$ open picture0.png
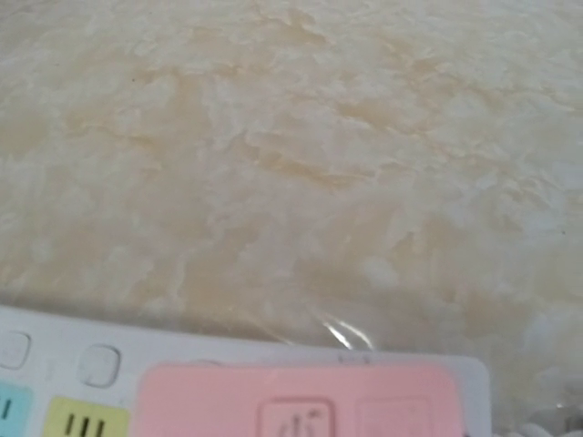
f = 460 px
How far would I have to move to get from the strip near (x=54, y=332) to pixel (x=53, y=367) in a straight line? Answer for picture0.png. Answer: 1.4 cm or so.
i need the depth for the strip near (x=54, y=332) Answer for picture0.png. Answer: 17.3 cm from the camera.
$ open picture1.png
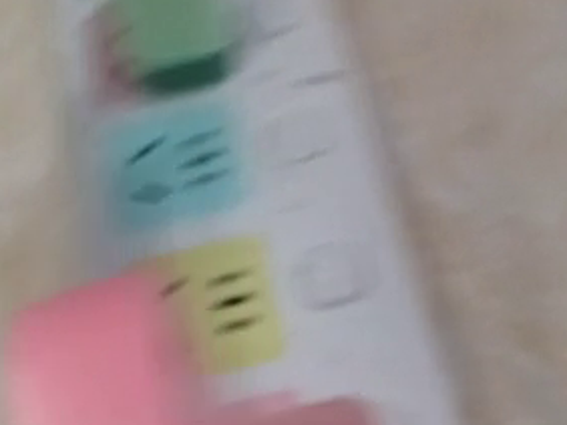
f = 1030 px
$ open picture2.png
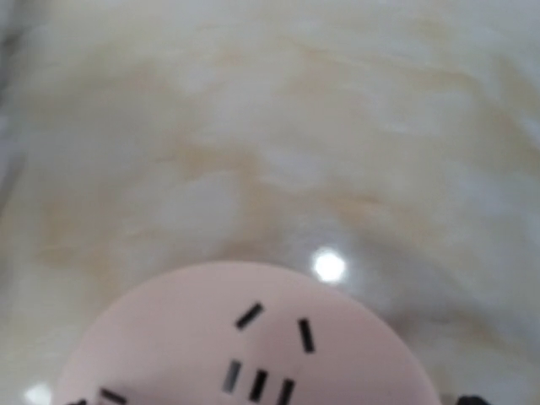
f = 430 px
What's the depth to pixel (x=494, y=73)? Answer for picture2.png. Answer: It's 13.0 cm away.
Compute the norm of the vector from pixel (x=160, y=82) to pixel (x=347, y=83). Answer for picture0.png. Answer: 12.1 cm or so.
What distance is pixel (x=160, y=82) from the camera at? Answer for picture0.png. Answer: Its depth is about 29.2 cm.
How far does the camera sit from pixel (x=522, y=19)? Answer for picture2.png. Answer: 13.4 cm or so.
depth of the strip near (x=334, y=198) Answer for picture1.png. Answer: Roughly 24.9 cm from the viewpoint.
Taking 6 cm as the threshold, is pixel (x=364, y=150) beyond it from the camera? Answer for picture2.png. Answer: Yes
